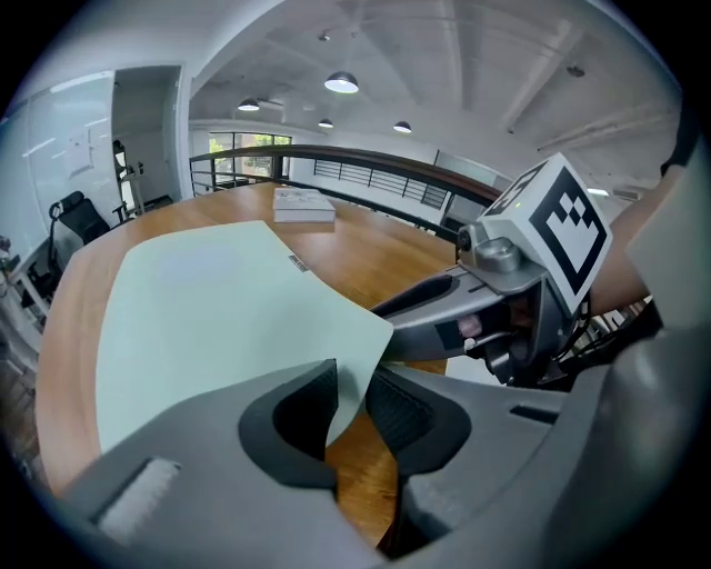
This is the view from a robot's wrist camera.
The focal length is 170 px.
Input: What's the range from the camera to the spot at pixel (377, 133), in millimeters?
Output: 4907 mm.
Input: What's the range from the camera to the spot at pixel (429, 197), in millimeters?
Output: 5277 mm.
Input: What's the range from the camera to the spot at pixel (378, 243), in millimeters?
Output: 424 mm.
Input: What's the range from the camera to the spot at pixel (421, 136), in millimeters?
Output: 4379 mm.
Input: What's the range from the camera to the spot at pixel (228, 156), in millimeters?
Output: 1149 mm.
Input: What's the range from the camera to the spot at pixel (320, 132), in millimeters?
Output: 5265 mm.
